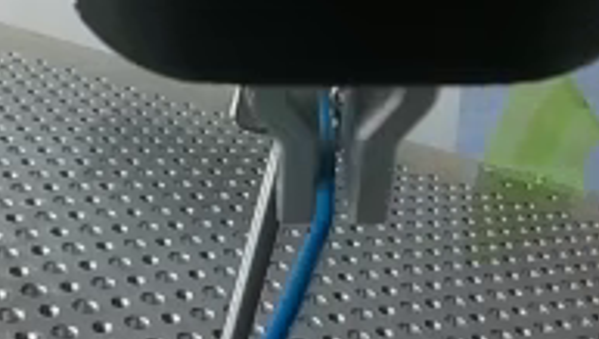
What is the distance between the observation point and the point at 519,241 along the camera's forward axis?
1.707ft

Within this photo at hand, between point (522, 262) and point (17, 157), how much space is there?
0.260 m

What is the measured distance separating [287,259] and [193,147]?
0.425 ft

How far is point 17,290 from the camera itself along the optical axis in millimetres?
338

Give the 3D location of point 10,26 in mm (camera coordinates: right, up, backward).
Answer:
(-204, 101, -658)

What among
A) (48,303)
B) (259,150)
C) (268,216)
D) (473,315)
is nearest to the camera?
(268,216)

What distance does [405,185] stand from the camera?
56.0 cm

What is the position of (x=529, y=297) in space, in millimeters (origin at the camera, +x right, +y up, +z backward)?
(109, -60, -453)

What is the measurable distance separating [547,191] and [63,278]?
36.6 centimetres

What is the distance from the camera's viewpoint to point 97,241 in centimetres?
39.0

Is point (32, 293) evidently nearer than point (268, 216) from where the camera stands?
No

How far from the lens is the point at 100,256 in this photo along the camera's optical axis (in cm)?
37.8

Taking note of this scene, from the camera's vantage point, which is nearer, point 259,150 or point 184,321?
point 184,321

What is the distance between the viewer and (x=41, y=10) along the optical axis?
3.736 feet

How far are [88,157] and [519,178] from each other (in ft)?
0.985

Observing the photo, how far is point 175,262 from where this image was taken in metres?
0.390

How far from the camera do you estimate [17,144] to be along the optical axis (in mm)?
465

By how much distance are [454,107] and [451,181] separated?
481mm

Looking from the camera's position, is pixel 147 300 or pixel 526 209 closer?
pixel 147 300

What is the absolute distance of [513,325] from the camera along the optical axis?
0.418 metres

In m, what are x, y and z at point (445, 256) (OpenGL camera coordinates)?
(0.073, -0.043, -0.473)

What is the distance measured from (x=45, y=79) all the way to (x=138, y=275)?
0.784ft

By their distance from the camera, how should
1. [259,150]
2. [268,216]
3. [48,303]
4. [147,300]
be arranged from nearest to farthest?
1. [268,216]
2. [48,303]
3. [147,300]
4. [259,150]
